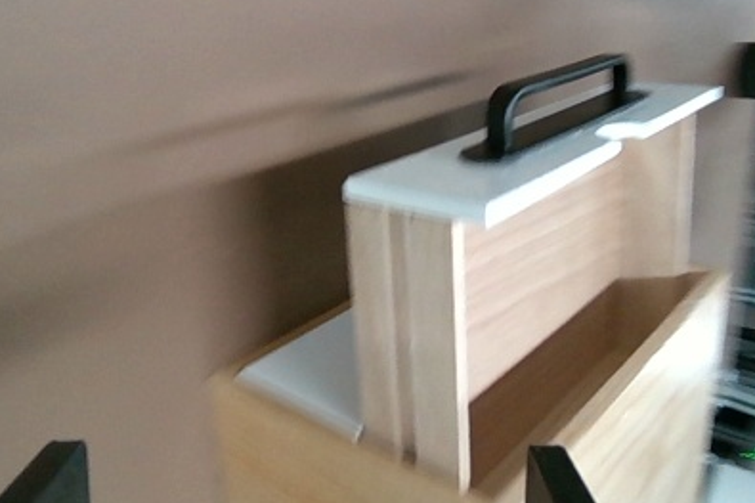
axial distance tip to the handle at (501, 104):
229 mm
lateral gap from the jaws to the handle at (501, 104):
right: 85 mm
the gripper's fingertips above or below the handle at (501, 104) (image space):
below
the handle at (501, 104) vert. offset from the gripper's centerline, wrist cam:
up: 81 mm
